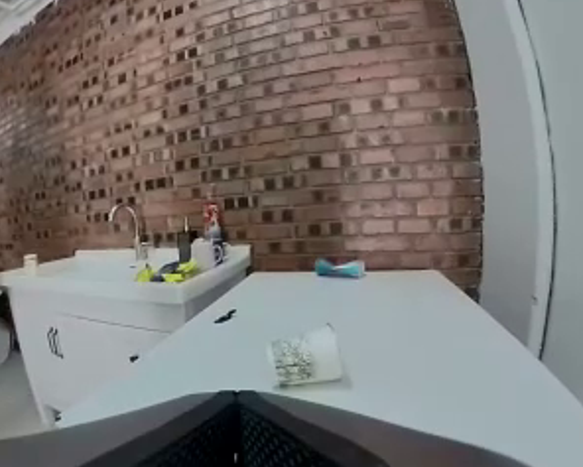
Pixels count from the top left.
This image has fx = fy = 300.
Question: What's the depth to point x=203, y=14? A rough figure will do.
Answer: Roughly 1.07 meters from the viewpoint.

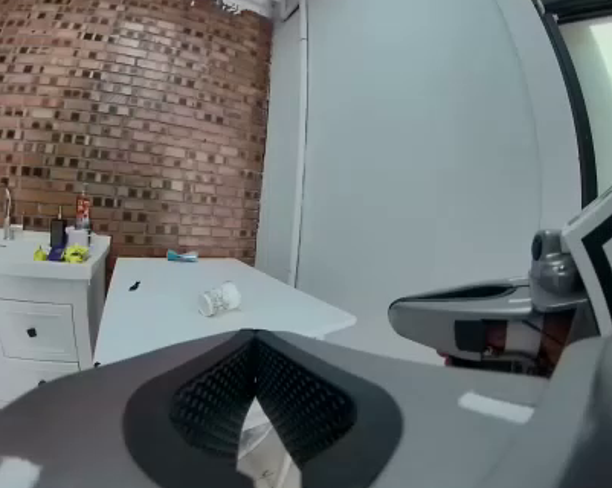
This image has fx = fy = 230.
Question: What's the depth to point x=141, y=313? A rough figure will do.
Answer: Roughly 0.43 meters from the viewpoint.

